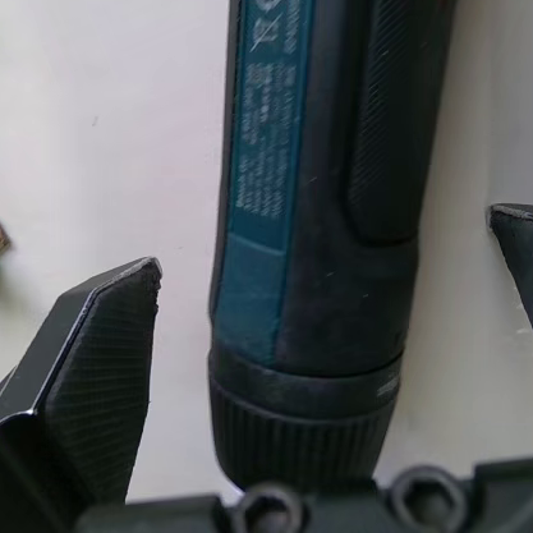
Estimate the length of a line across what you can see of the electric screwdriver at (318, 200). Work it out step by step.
Physical span ≈ 3.5 cm
Edge pixels: (221, 194), (421, 207)
Span in pixels = √((421 − 221)² + (207 − 194)²) = 200 px
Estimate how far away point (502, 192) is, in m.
0.10
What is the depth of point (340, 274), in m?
0.09
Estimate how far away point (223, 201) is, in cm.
8.4
